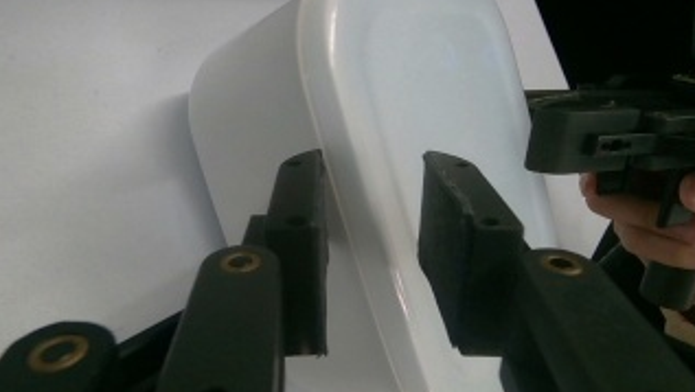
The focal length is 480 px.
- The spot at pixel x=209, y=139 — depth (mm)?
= 140
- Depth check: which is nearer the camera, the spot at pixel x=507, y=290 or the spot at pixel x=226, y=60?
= spot at pixel x=507, y=290
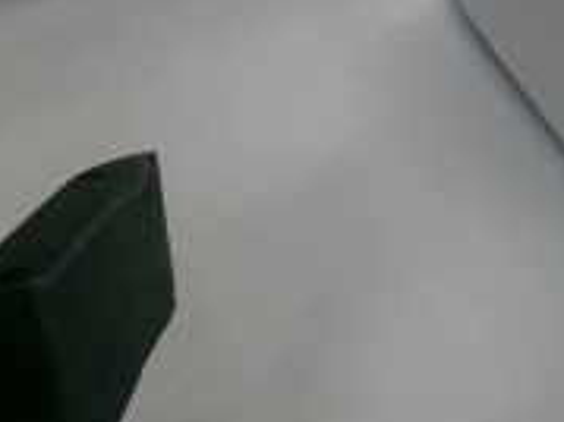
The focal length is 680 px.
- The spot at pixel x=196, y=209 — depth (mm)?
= 172
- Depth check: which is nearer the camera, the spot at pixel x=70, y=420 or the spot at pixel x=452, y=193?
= spot at pixel x=70, y=420
